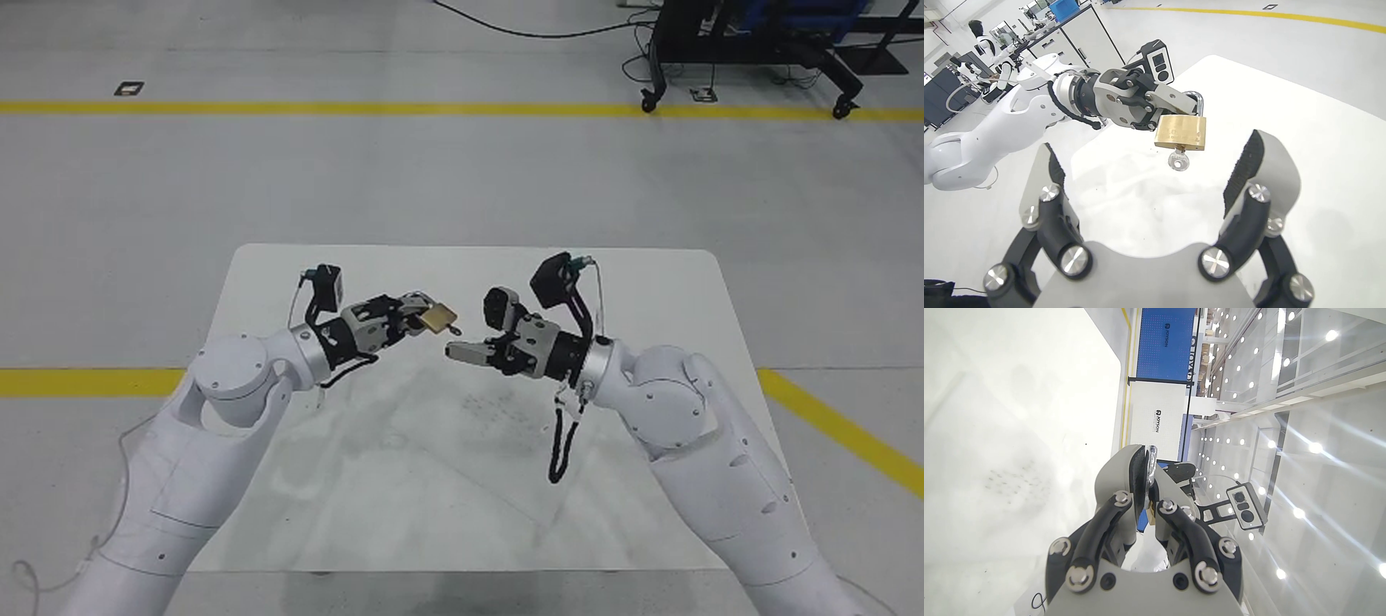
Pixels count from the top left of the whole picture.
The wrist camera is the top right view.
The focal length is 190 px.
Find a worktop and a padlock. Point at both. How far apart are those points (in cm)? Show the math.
Worktop: at (1280, 98), depth ≈ 40.7 cm
Padlock: at (1181, 133), depth ≈ 17.2 cm
Offset in the image plane ≈ 28.5 cm
Depth offset = 40.7 − 17.2 = 23.5 cm
Straight-line distance = √(offset in the image plane² + depth offset²) = √(28.5² + 23.5²) = 36.9 cm
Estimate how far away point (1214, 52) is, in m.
2.055
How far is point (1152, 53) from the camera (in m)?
0.276
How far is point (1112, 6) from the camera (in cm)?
593.2
